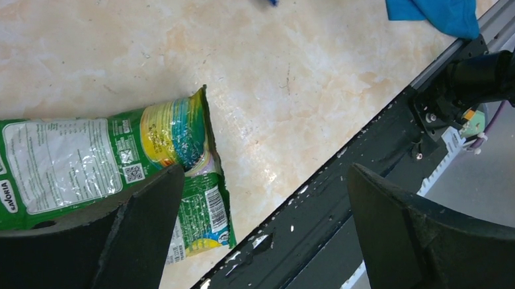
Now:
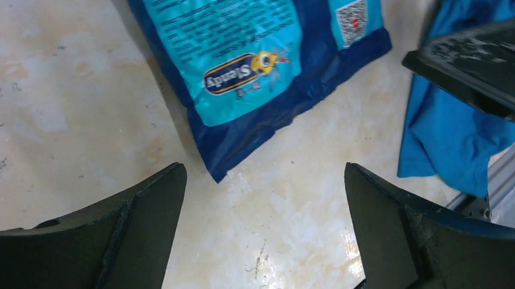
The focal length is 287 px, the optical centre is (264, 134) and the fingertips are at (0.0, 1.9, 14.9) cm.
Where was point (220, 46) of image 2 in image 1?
out of view
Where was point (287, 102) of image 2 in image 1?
out of view
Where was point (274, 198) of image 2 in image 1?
[288, 31]
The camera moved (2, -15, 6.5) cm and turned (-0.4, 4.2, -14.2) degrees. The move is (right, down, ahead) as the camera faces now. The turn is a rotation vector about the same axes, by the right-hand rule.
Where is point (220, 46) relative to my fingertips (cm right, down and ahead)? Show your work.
Same point in image 1: out of view, so can't triangulate
Estimated depth ≈ 15.2 cm
Right of the camera = (x - centre x) · depth / focal length = (220 - 264) · 15.2 / 287 = -2.3 cm
Down from the camera = (y - centre y) · depth / focal length = (46 - 134) · 15.2 / 287 = -4.7 cm
Offset = (right, down, depth) - fingertips = (-2.3, -4.7, 15.2) - (0.0, 1.9, 14.9) = (-2.3, -6.6, 0.3) cm
Between the fingers? no
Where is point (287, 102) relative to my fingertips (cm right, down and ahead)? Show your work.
Same point in image 1: out of view, so can't triangulate
Estimated depth ≈ 18.9 cm
Right of the camera = (x - centre x) · depth / focal length = (287 - 264) · 18.9 / 287 = 1.5 cm
Down from the camera = (y - centre y) · depth / focal length = (102 - 134) · 18.9 / 287 = -2.1 cm
Offset = (right, down, depth) - fingertips = (1.5, -2.1, 18.9) - (0.0, 1.9, 14.9) = (1.5, -4.0, 4.0) cm
Between the fingers? no
